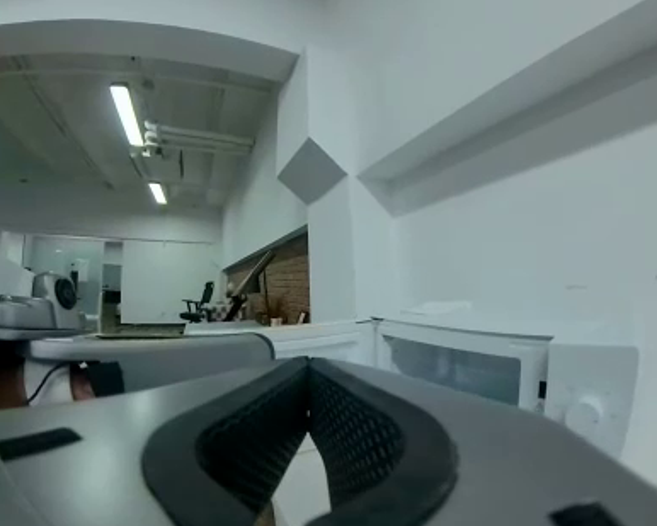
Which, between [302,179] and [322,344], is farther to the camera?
[302,179]

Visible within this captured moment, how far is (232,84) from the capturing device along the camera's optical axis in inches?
85.14

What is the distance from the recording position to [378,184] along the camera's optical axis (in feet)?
3.121

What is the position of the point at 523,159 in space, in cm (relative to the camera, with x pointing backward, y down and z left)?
(-52.1, -24.5, -48.7)

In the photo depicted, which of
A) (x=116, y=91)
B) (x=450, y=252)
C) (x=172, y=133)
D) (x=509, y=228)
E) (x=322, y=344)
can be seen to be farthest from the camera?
(x=172, y=133)

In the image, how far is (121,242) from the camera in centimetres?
435.2

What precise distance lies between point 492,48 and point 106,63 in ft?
9.813

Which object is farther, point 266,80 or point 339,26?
point 266,80

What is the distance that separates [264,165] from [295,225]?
3.724 feet

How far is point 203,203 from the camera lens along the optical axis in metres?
5.037

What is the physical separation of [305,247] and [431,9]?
1.488 m

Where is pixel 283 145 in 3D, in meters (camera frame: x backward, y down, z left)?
(-1.109, -0.547, 0.210)

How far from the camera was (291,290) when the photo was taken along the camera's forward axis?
1968 millimetres

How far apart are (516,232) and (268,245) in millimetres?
1949

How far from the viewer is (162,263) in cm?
461.7

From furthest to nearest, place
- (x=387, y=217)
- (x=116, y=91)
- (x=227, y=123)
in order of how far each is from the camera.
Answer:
(x=227, y=123), (x=116, y=91), (x=387, y=217)

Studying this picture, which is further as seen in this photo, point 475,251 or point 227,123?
point 227,123

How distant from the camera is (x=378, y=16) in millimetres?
724

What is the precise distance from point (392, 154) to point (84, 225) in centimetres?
602.6

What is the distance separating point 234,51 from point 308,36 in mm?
394

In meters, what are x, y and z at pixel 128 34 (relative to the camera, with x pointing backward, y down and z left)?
(-0.658, -0.947, 0.848)

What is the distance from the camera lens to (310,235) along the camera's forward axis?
1202 mm

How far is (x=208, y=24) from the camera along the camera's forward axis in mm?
764
